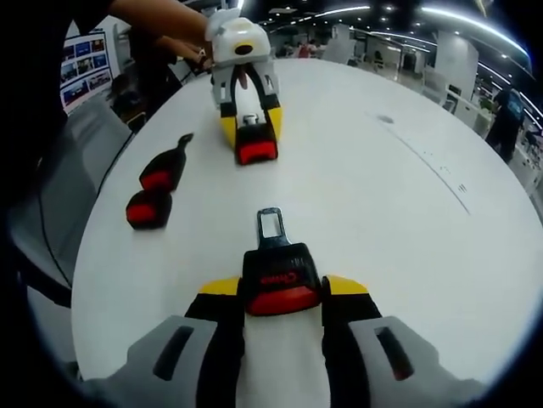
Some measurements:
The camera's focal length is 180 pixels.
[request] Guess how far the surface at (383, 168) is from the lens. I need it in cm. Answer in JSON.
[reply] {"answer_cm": 20.0}
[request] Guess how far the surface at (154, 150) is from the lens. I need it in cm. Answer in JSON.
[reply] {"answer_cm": 28.2}
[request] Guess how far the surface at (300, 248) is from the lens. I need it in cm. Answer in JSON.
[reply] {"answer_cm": 12.2}
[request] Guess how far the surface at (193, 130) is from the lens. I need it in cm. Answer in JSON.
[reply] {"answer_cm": 31.3}
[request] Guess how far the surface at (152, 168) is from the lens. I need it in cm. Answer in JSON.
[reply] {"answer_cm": 17.6}
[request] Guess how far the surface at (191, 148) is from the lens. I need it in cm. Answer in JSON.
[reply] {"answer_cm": 26.4}
